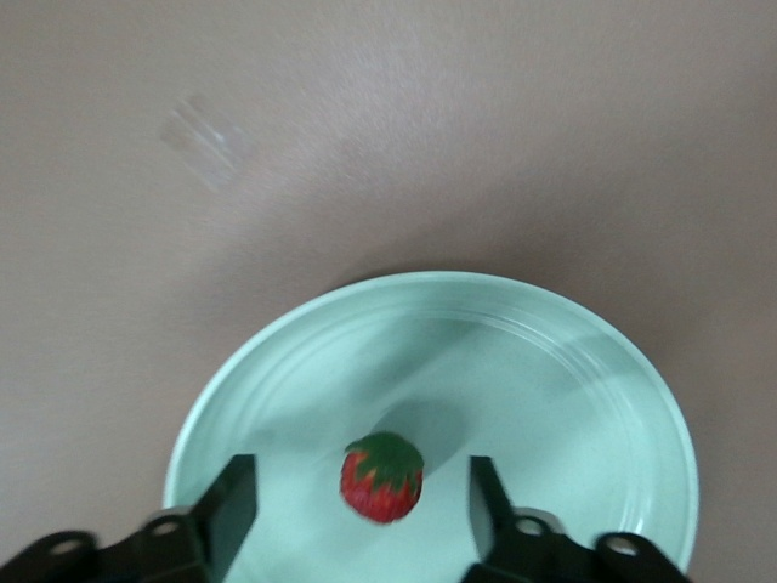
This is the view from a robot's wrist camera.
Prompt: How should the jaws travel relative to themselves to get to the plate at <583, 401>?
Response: right: 8.5 cm / up: 2.0 cm / forward: 2.0 cm

